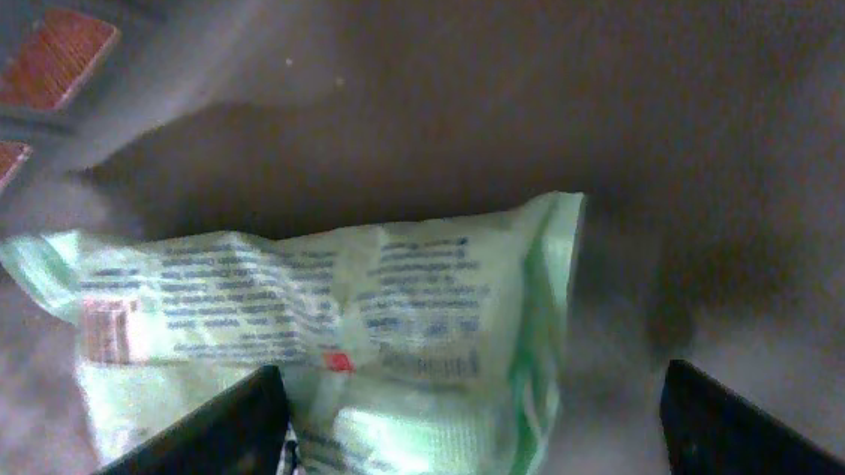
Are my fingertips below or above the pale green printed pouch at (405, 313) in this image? Below.
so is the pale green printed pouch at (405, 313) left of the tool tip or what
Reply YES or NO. YES.
